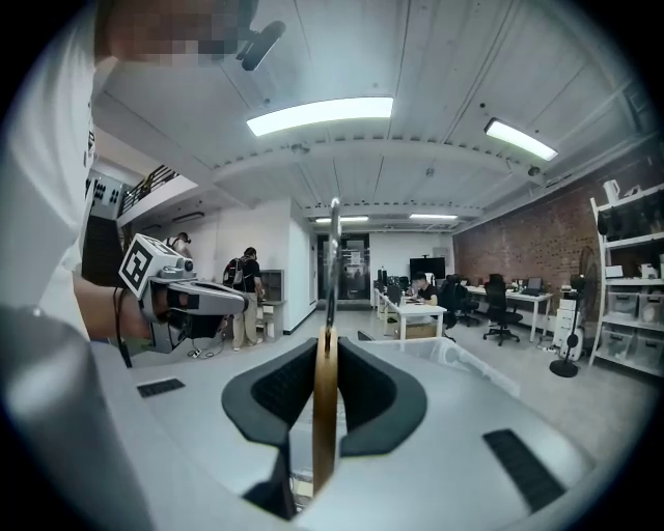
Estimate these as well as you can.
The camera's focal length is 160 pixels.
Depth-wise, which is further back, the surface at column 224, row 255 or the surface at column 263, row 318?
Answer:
surface at column 224, row 255
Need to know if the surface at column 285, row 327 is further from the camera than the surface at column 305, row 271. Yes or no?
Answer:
No
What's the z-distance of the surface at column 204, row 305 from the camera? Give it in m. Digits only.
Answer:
0.16
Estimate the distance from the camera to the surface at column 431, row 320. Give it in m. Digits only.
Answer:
2.01
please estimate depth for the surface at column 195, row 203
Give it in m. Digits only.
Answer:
2.83
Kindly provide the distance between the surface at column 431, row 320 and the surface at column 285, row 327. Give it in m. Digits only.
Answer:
2.60
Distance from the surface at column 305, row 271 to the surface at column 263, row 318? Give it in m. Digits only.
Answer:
1.77
